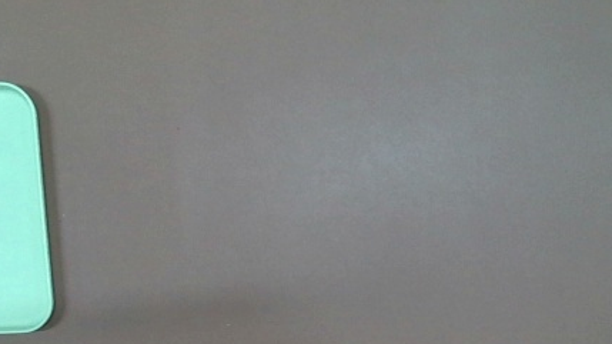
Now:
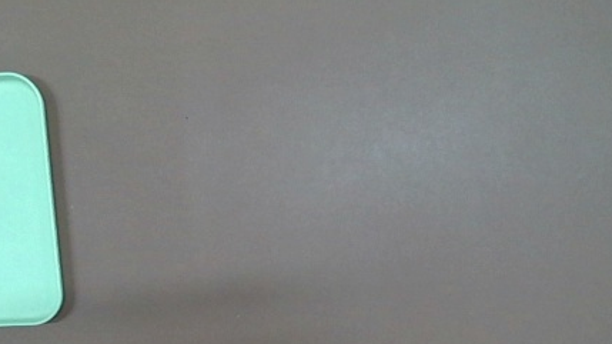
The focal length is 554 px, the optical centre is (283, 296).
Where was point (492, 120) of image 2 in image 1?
[477, 134]
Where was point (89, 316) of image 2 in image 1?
[79, 324]
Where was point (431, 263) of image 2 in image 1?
[418, 273]
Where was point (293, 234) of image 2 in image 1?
[282, 244]
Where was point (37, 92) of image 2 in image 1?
[30, 101]
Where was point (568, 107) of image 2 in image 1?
[550, 122]
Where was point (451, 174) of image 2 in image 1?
[437, 186]
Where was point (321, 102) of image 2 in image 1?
[311, 114]
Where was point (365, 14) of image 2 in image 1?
[354, 30]
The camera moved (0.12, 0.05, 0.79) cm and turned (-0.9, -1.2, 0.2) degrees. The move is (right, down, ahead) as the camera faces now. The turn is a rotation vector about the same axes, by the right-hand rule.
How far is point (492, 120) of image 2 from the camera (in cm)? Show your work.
Same point in image 1: (477, 134)
Lens distortion: small
Corrected for the turn = (477, 134) rotated by (0.9, 1.2, -0.2) degrees = (490, 123)
Disparity in y = 123 − 120 = 3 px, too small to triangulate
Depth ≈ 56.0 cm
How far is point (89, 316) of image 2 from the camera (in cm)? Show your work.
Same point in image 1: (79, 324)
Lens distortion: small
Corrected for the turn = (79, 324) rotated by (0.9, 1.2, -0.2) degrees = (92, 316)
Disparity in x = 92 − 89 = 3 px, too small to triangulate
Depth ≈ 61.0 cm
